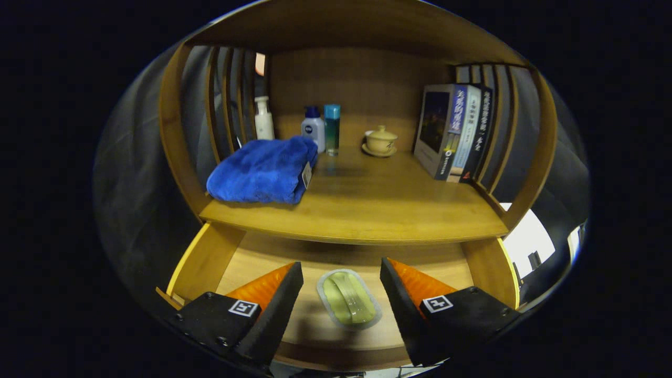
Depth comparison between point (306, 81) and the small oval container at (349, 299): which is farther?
point (306, 81)
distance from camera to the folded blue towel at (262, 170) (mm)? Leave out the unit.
242
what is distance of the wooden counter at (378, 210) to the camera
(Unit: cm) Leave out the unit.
25.6
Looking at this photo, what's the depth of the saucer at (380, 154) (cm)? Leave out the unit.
41.9
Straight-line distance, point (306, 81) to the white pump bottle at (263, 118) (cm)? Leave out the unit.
17.7
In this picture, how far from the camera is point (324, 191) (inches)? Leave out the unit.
11.7
